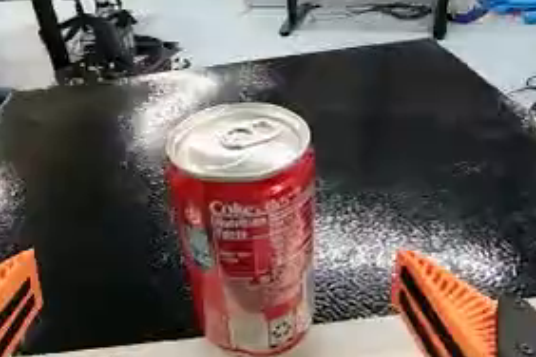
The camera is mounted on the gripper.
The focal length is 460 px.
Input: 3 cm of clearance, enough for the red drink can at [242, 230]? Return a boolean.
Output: false
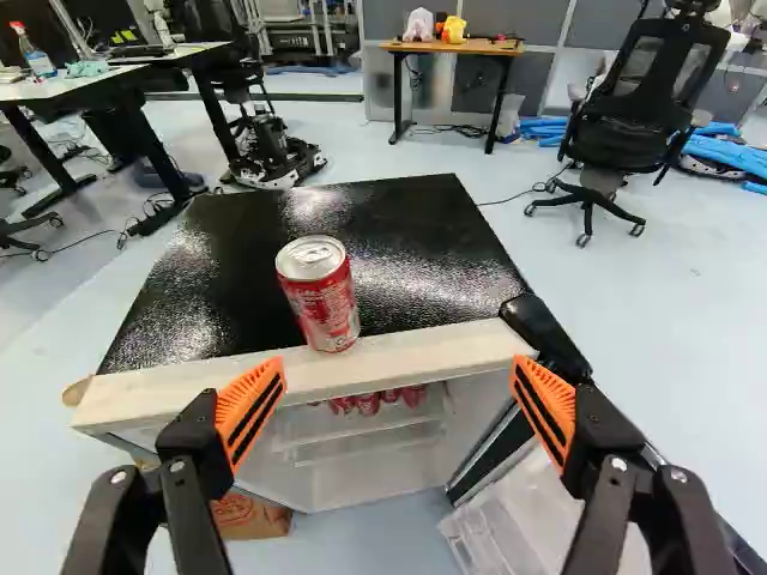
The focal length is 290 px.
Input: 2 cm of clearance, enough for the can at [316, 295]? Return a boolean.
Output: false
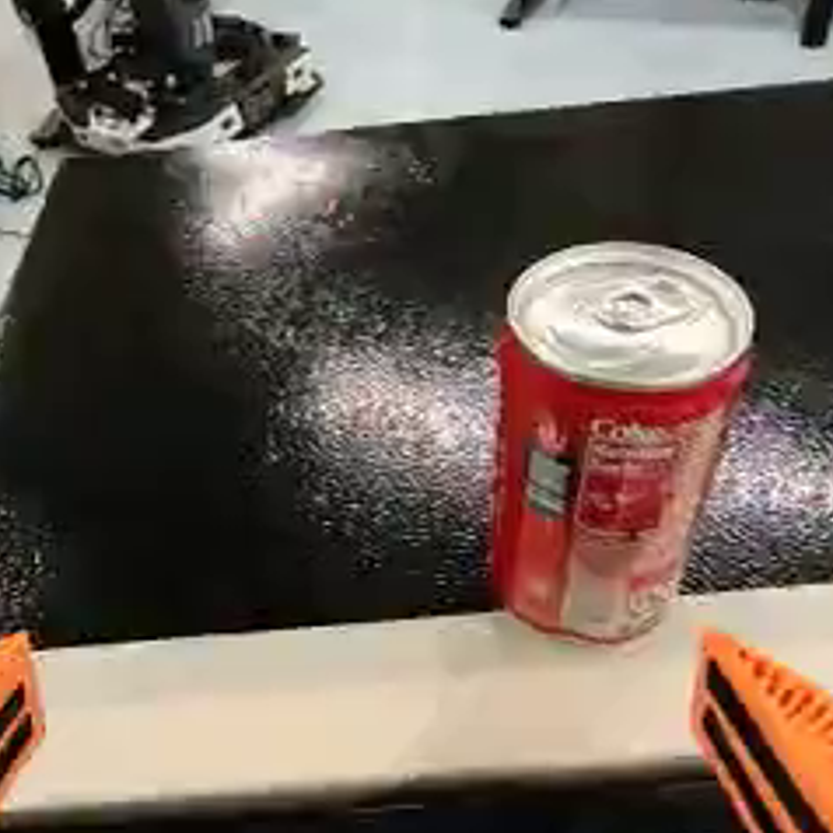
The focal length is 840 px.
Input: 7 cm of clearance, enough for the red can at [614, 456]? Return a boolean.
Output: true
